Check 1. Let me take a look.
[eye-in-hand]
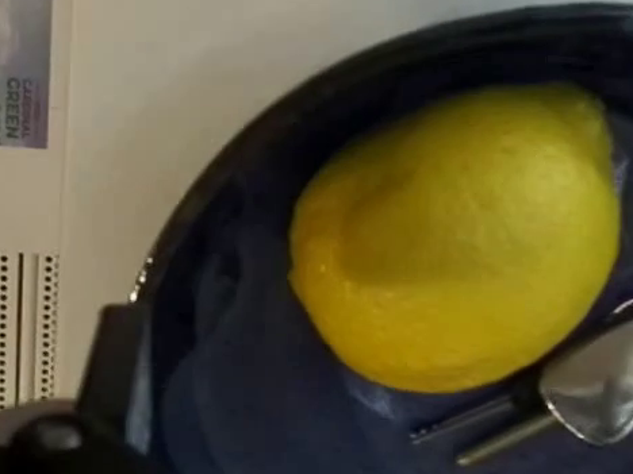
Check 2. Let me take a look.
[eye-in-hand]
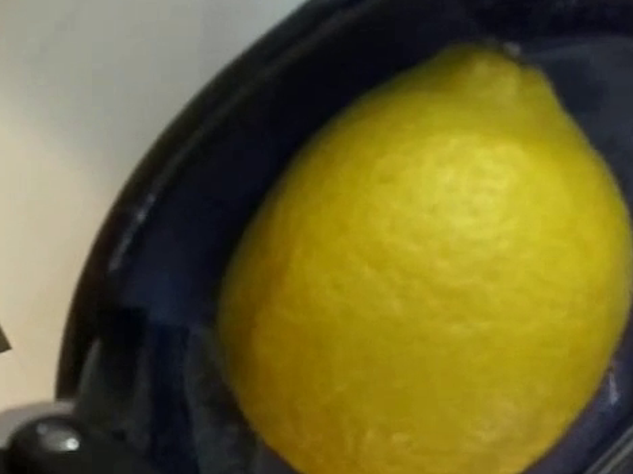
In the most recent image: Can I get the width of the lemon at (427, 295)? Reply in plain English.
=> I'd put it at 7cm.
